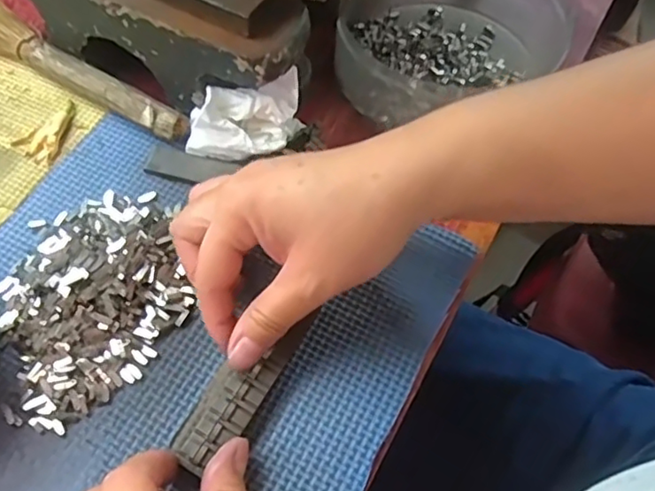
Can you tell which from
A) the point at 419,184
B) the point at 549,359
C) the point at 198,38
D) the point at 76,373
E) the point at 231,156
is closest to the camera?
the point at 419,184

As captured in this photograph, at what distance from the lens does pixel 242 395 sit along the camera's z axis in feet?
0.894

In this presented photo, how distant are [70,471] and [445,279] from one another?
0.206m

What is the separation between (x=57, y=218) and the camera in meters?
0.327

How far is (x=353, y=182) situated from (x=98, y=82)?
0.667 ft

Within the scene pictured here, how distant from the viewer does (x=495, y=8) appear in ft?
1.487

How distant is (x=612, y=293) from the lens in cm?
65.7

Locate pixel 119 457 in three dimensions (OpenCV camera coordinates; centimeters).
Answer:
(-9.3, 9.5, 26.3)

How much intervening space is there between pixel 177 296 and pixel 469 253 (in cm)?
15.7

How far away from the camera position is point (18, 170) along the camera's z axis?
34.4cm

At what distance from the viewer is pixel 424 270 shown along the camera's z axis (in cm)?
32.9

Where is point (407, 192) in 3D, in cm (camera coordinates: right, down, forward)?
(3.1, -2.1, 24.8)

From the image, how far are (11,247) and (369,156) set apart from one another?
20.0 cm

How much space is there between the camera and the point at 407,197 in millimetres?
249

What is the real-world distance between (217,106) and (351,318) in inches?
5.75

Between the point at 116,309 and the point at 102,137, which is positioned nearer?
the point at 116,309

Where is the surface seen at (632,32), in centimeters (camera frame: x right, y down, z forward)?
(71.0, -49.8, 155.3)

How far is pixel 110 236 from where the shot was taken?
0.309 m

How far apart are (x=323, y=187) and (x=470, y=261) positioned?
0.407 feet

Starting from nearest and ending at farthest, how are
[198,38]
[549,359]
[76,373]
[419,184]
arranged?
[419,184] → [76,373] → [198,38] → [549,359]

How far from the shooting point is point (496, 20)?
451mm

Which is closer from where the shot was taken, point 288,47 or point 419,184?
point 419,184

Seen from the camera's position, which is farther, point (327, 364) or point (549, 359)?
point (549, 359)
